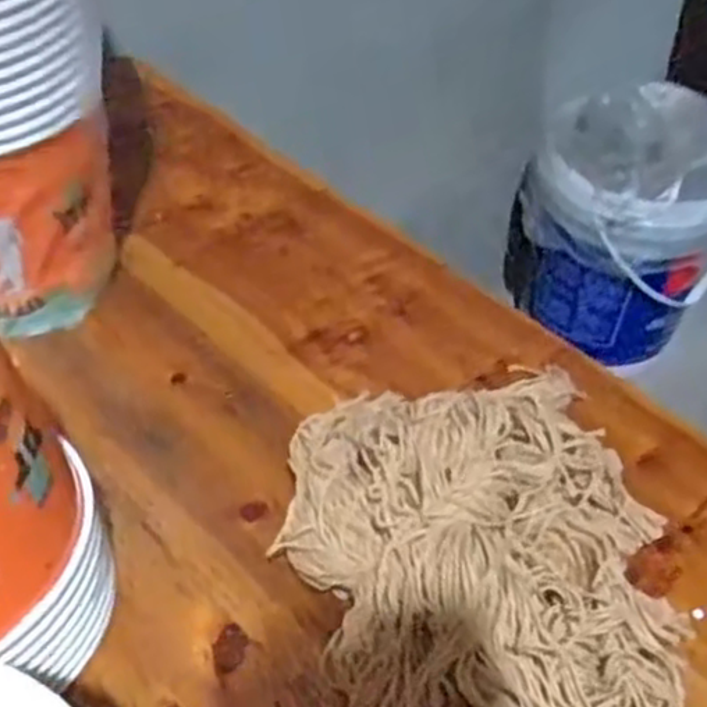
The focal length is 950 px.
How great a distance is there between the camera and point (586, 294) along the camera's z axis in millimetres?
1453

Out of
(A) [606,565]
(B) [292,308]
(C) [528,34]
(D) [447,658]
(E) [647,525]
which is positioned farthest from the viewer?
(C) [528,34]

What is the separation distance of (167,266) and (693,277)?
99.6 centimetres

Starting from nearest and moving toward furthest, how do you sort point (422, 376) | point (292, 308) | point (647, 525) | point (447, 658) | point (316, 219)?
1. point (447, 658)
2. point (647, 525)
3. point (422, 376)
4. point (292, 308)
5. point (316, 219)

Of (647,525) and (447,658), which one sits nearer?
(447,658)

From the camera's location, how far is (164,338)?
0.623 meters

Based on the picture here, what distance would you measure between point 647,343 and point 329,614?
113.2 cm

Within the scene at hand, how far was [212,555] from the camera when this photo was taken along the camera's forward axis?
49.5 centimetres

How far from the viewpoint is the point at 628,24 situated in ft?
5.129

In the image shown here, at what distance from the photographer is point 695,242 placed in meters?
1.377

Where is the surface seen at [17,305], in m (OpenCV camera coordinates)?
(-0.209, -0.027, 0.608)

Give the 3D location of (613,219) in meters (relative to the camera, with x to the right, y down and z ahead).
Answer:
(0.363, -0.182, 1.332)

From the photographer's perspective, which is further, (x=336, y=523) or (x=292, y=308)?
(x=292, y=308)

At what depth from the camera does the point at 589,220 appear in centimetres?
135.9

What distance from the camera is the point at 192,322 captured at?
0.632 m

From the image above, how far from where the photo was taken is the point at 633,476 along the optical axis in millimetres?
538

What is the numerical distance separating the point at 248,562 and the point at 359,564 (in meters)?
0.072

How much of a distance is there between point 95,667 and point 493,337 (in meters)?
0.320

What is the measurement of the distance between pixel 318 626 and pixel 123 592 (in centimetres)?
10.3

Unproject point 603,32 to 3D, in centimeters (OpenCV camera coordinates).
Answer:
(39.3, -49.3, 153.3)

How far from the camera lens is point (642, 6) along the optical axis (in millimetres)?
1560

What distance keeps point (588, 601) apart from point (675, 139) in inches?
42.38

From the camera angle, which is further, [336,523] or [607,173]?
[607,173]
